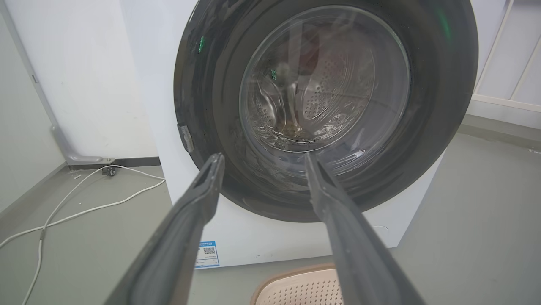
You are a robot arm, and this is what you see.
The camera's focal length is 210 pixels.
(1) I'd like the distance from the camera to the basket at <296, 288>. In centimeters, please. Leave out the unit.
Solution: 45.7
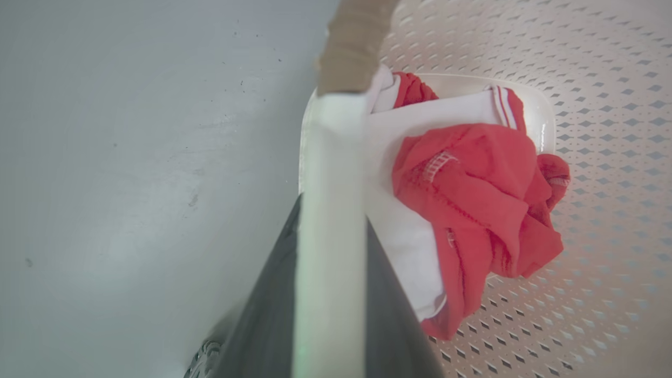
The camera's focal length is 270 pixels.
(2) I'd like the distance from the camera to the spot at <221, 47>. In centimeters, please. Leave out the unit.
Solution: 31.8
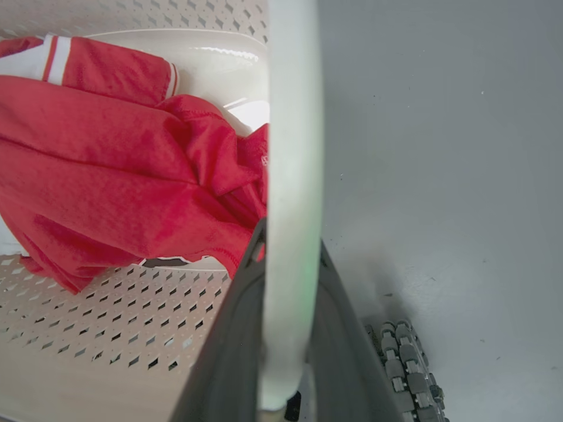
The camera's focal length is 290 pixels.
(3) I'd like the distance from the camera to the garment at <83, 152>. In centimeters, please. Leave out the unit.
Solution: 19.1
